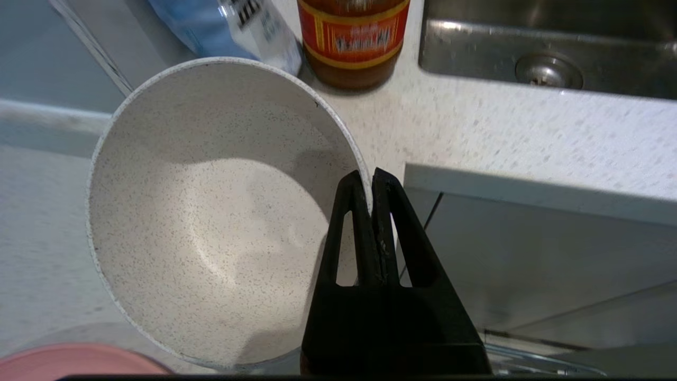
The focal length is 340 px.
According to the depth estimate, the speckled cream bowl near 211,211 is 19.4 centimeters from the camera.
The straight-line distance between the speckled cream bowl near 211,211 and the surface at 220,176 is 2.1 centimeters.
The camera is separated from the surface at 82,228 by 24.1 centimeters.
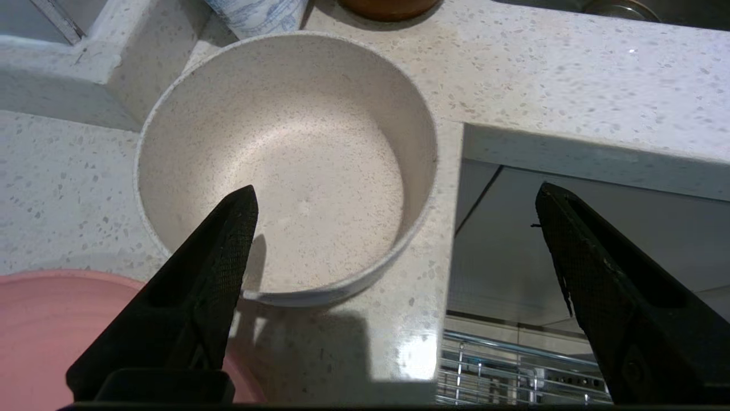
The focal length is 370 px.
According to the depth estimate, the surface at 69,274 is 16.2 centimeters from the camera.
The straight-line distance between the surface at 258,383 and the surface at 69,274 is 9.6 centimeters.
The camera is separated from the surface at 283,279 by 17.2 centimeters.
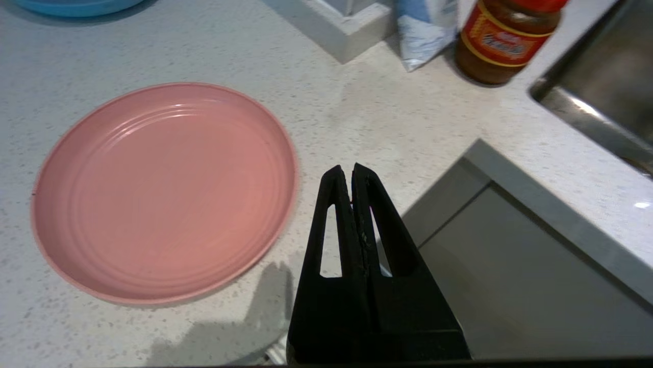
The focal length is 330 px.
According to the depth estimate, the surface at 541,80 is 39.1 centimeters from the camera.
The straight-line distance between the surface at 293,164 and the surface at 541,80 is 32.1 centimeters.
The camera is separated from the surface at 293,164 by 29.1 centimeters.
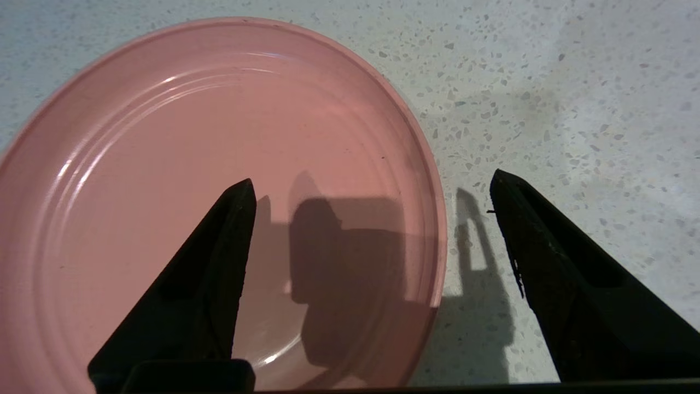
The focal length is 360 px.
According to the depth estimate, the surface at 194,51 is 18.3 centimeters from the camera.
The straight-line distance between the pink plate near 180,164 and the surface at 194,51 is 5.9 centimeters.
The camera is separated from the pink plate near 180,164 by 18.5 centimeters.
